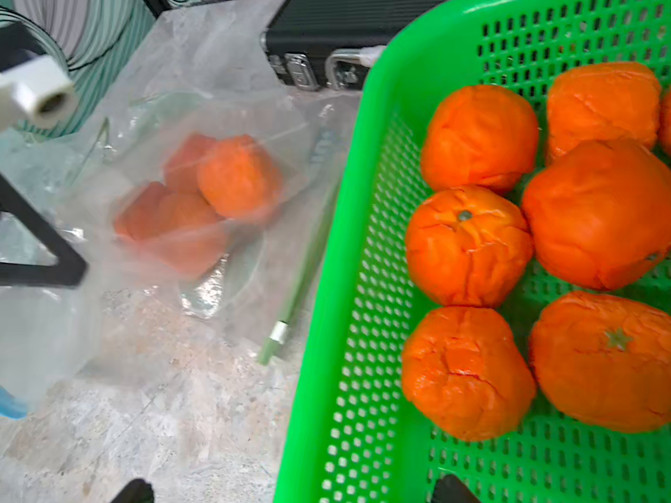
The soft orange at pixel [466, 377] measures 5.9 cm across.
